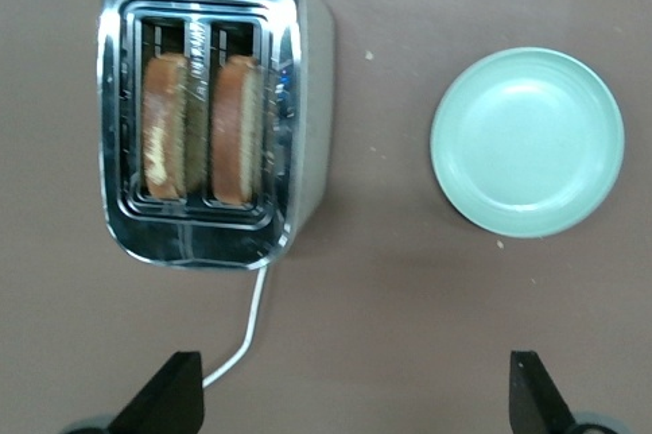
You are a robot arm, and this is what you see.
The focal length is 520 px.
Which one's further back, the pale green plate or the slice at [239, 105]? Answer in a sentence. Comparing the slice at [239, 105] and the pale green plate, the more distant object is the pale green plate.
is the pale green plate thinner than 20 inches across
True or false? true
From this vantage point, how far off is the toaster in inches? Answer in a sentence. The toaster appears at a camera distance of 14.7 inches.
